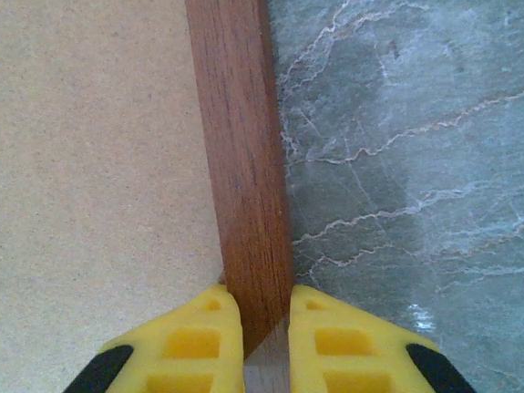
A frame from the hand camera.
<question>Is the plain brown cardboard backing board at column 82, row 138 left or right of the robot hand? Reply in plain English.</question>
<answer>Left, no doubt.</answer>
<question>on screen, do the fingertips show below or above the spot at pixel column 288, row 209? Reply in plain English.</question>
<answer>In the photo, the fingertips are below the spot at pixel column 288, row 209.</answer>
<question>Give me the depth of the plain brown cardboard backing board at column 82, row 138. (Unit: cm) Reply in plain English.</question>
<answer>The plain brown cardboard backing board at column 82, row 138 sits about 9.8 cm away.</answer>
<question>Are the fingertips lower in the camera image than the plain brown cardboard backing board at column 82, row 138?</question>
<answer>Yes.</answer>
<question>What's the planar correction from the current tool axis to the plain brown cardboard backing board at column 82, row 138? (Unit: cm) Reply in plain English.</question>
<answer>To center the plain brown cardboard backing board at column 82, row 138 on the tool axis, the gripper moves 5.2 cm left and 3.8 cm up.</answer>
